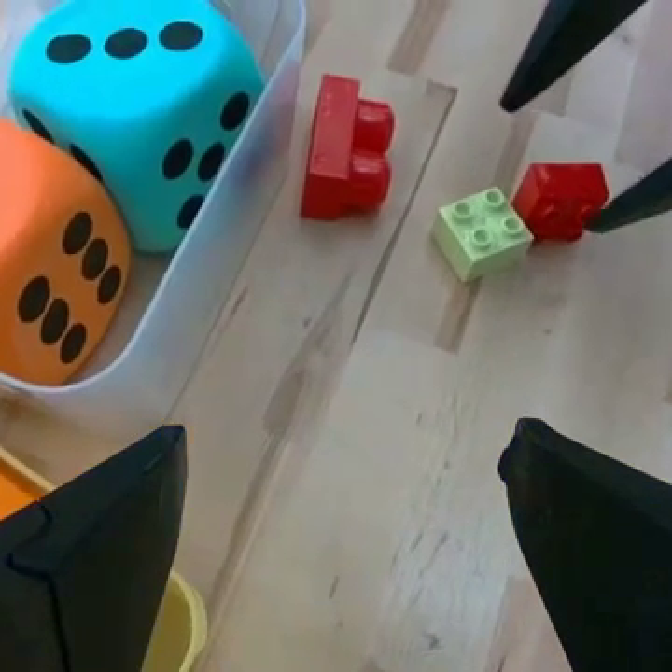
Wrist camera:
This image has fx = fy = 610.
- The teal die near <137, 77>: which way does the larger red block near <348, 174> have to move to get there, right or left?
- left
- Is the robot hand farther right than the small red block near <559, 202>?
- no
- Which horizontal direction does the green block near <480, 232> take toward the larger red block near <348, 174> in this image, right or left?
- left
- Does 9cm of forward motion undershoot the green block near <480, 232>, in terms of where the gripper's fingertips end up?
- yes
- relative to the small red block near <559, 202>, is the teal die near <137, 77> down or up in the photo
- up
